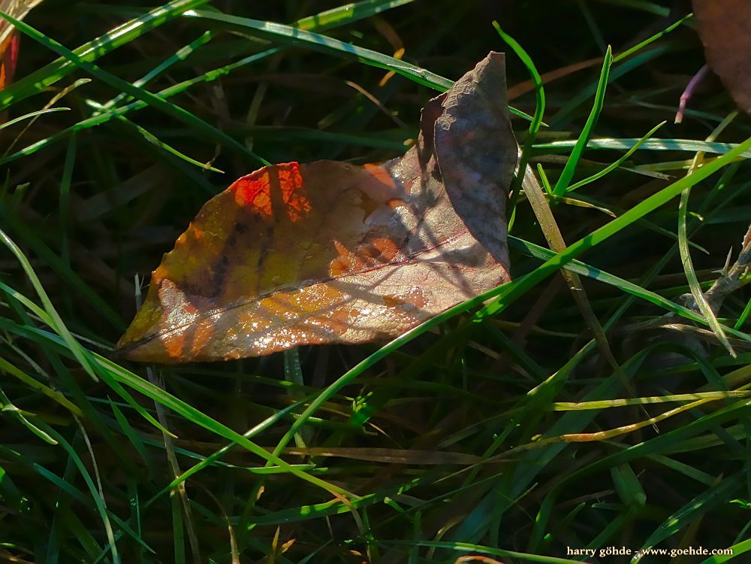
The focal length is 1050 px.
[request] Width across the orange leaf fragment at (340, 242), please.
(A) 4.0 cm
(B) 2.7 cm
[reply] B
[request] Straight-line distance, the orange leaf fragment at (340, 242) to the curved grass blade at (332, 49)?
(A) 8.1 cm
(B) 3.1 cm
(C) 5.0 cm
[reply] B
